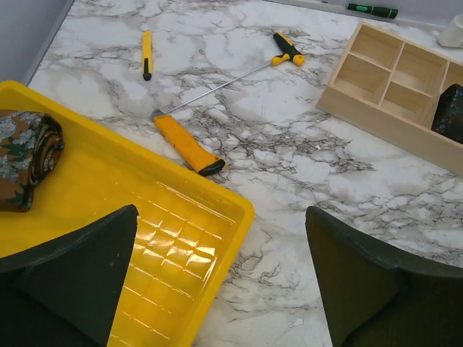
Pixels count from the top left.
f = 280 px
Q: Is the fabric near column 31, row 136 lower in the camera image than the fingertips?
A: no
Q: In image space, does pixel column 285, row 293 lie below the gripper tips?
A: yes
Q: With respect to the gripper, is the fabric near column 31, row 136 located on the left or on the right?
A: left
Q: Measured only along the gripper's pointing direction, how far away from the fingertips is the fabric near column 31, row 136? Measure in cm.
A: 17.8
